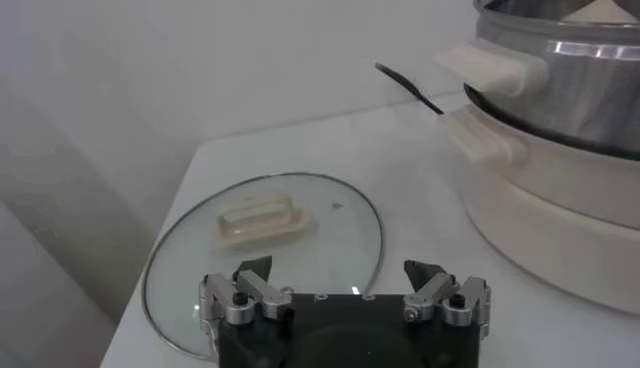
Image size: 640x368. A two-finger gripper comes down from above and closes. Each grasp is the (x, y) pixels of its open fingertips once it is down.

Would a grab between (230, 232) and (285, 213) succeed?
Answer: No

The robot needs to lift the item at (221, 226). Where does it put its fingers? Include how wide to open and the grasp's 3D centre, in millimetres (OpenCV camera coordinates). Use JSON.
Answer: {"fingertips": [[282, 236], [294, 198]], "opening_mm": 65, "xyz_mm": [-38, 35, 379]}

